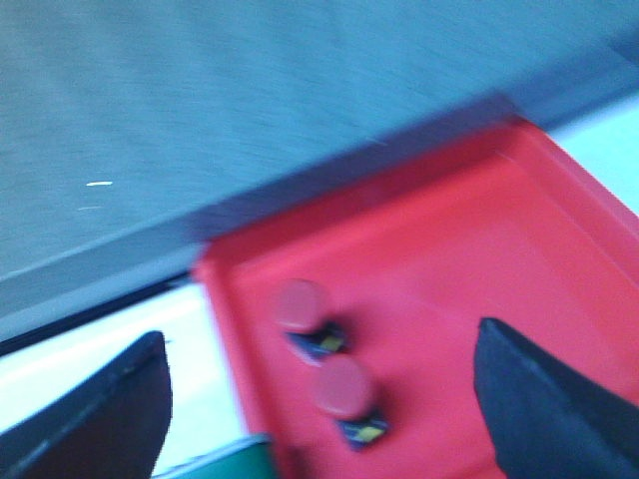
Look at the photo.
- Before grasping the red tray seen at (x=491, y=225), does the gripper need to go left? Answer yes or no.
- no
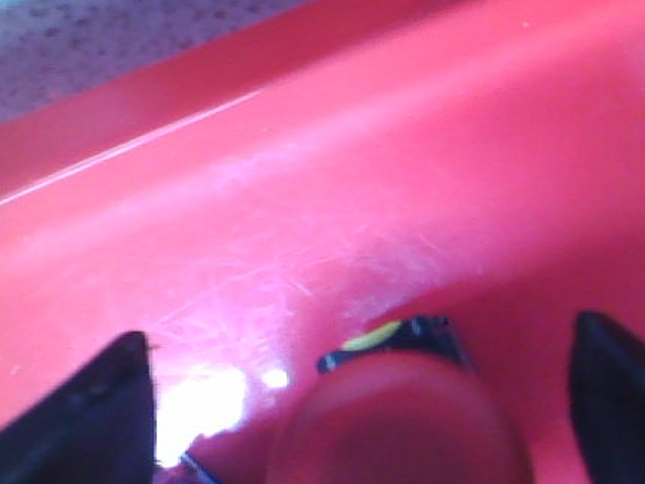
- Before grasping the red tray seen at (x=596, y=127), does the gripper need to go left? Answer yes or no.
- no
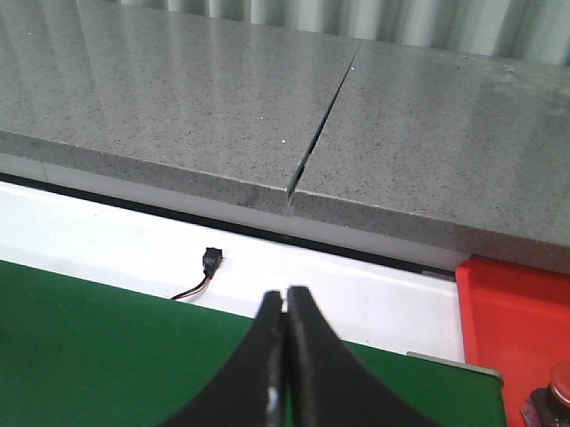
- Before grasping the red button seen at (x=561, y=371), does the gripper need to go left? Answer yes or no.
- no
